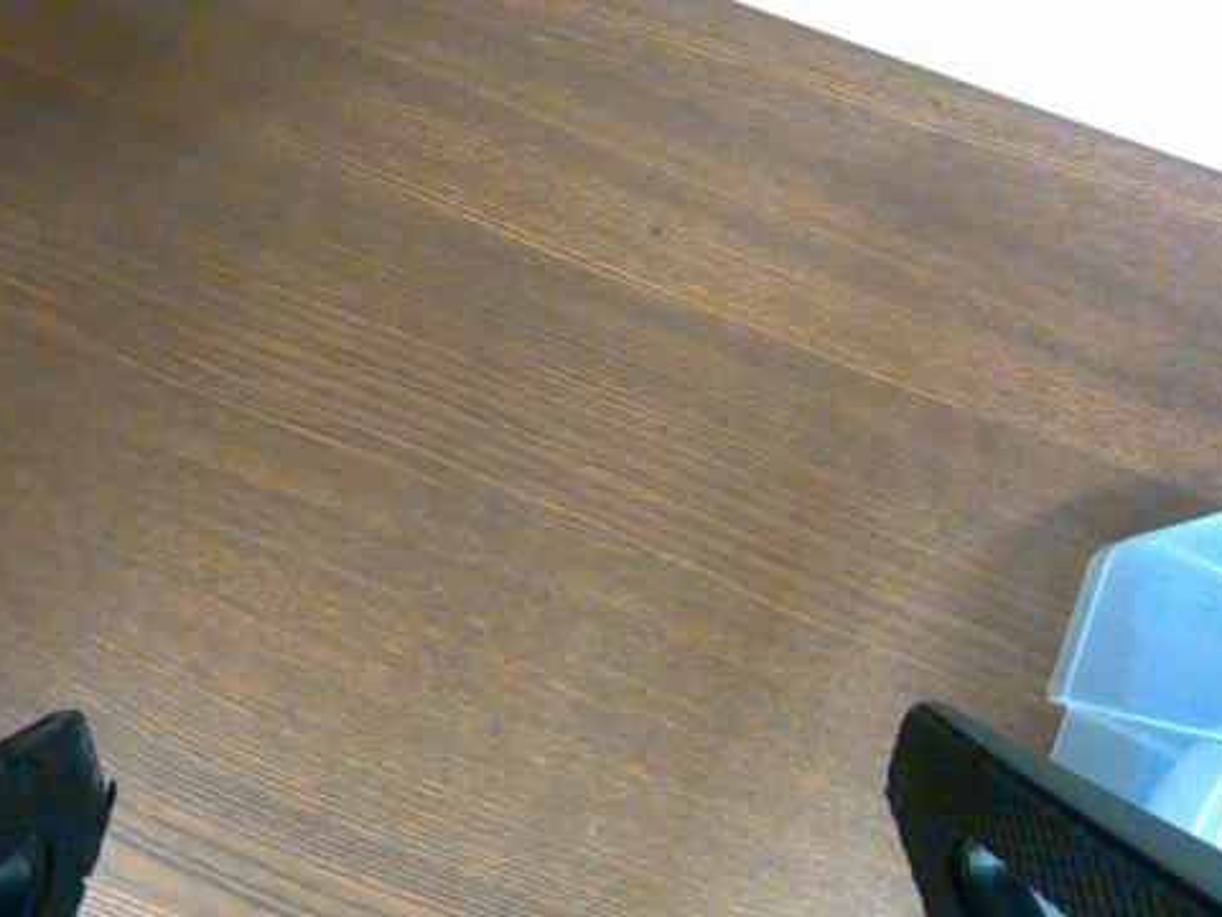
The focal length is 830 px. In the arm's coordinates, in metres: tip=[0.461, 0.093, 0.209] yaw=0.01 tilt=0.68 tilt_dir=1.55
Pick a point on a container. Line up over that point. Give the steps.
Container: pixel (1185, 676)
Spot straight below the gripper: (488, 684)
Error right in the picture ≈ 0.260 m
Error up in the picture ≈ 0.005 m
Picture right, in the arm's axes = (cos(yaw), sin(yaw)) = (cos(0.01), sin(0.01)) = (1.000, 0.010)
Picture up, in the arm's axes = (-sin(yaw), cos(yaw)) = (-0.010, 1.000)
Move = error right × picture right + error up × picture up = 0.260 × (1.000, 0.010) + 0.005 × (-0.010, 1.000) = (0.260, 0.008) m
Target = tip + move = (0.461, 0.093) + (0.260, 0.008) = (0.721, 0.101) m
Length of the move = √(0.260² + 0.008²) = 0.260 m
Lined up before moving (within 0.02 m)? 0.260 ≥ 0.02, so no
